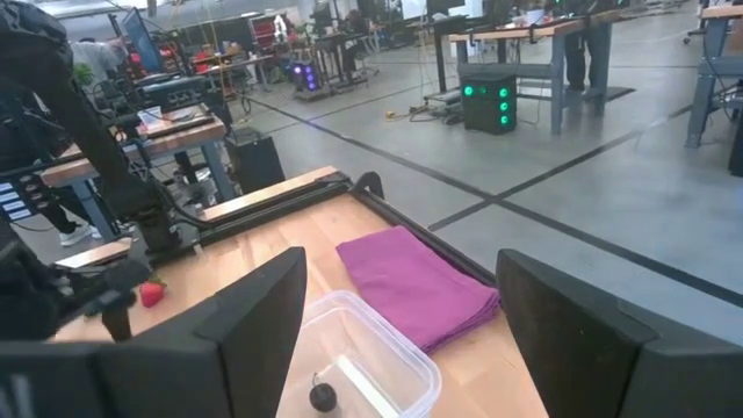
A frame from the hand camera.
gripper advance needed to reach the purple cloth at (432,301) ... 277 mm
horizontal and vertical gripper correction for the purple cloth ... right by 62 mm, down by 203 mm
